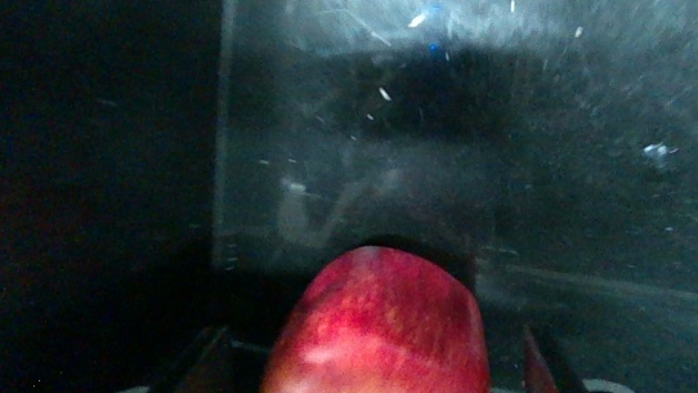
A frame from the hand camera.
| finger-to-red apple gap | 0.03 meters |
